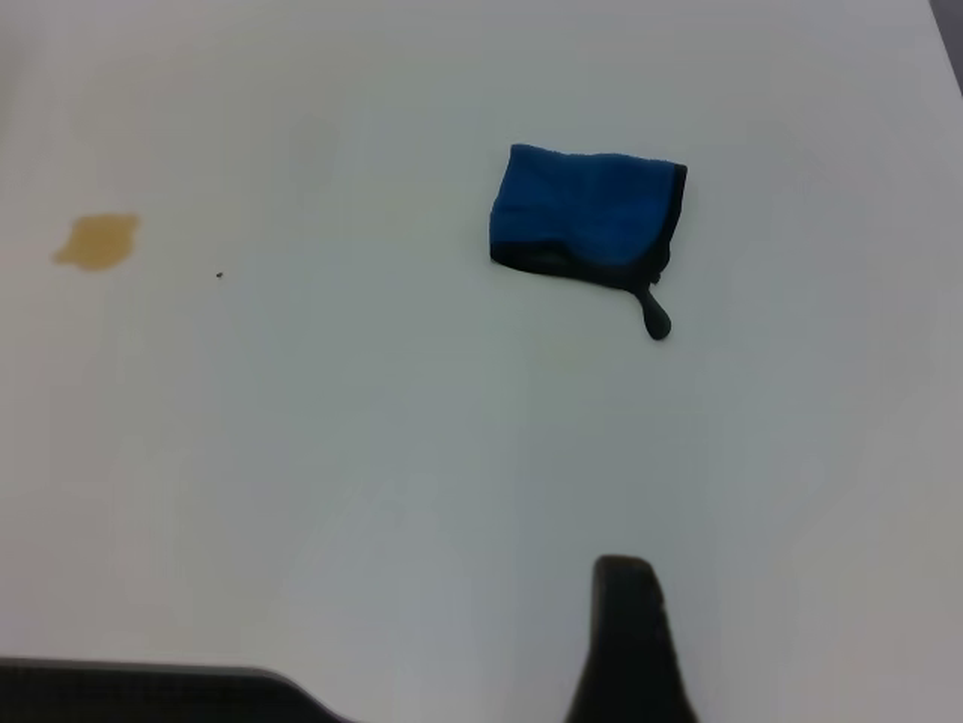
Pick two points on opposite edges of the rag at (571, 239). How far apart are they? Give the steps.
Real size ≈ 11.5 cm
Endpoints: (489, 231), (669, 250)
Size in the image = sqrt((669 - 489)^2 + (250 - 231)^2) = 181 px
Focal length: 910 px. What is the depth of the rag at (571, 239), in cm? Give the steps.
Distance = focal length * real size / size in the image = 910 * 11.5 / 181 = 57.8 cm
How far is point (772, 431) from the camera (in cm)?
53.2
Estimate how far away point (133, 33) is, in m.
0.710
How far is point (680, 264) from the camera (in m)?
0.596
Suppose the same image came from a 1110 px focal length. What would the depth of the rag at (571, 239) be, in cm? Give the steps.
Distance = focal length * real size / size in the image = 1110 * 11.5 / 181 = 70.5 cm
